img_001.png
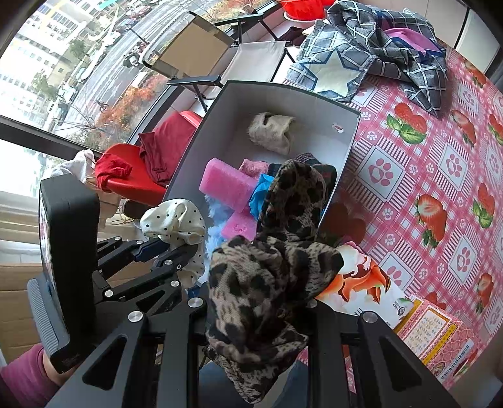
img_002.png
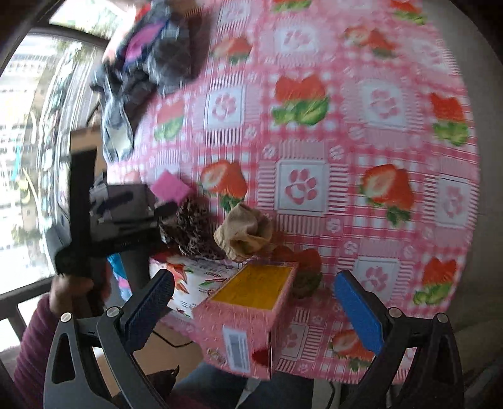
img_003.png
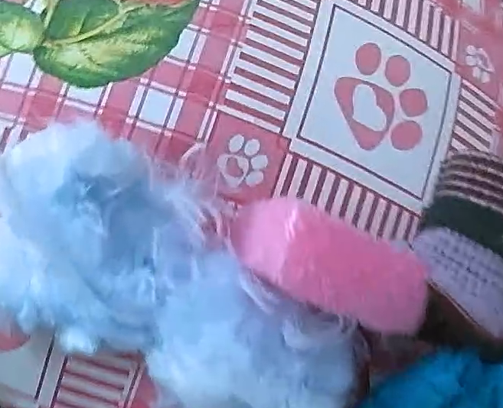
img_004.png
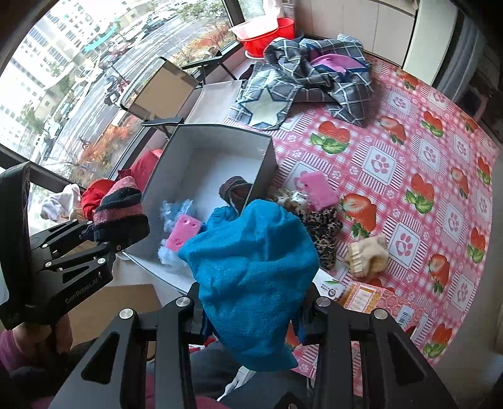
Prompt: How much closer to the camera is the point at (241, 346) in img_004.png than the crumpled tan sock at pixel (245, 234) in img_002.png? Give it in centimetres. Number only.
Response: 15.4

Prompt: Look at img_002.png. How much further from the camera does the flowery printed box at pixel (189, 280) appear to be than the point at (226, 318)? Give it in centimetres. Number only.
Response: 11.8

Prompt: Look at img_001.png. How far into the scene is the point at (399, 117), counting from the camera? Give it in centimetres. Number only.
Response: 26.3

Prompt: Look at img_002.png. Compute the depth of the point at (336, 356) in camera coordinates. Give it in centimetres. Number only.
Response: 23.7

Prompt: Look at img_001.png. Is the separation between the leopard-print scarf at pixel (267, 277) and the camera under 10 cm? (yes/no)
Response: yes

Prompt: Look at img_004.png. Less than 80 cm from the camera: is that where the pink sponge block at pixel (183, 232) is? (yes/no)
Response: yes

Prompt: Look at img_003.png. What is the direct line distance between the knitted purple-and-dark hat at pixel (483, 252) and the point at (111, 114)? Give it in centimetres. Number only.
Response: 13.6

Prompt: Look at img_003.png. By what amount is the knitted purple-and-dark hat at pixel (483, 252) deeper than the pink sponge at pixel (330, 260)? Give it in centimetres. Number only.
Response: 4.2

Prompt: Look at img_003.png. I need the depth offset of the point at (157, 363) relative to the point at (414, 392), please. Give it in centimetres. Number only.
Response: -2.8

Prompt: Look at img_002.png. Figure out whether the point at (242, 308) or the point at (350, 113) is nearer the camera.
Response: point at (242, 308)

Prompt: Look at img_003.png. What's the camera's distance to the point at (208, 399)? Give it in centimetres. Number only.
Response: 13.0

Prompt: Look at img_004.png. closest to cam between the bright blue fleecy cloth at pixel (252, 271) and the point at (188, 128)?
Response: bright blue fleecy cloth at pixel (252, 271)

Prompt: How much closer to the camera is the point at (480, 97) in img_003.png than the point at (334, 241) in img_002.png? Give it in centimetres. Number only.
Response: 4.0

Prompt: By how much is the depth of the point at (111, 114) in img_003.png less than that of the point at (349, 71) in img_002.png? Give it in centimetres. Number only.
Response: 3.5

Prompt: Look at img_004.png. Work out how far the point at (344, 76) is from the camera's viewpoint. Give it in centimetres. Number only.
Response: 31.8

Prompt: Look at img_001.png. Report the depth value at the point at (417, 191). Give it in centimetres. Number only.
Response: 24.3

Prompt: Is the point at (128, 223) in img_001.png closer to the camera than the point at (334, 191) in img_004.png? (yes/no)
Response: no

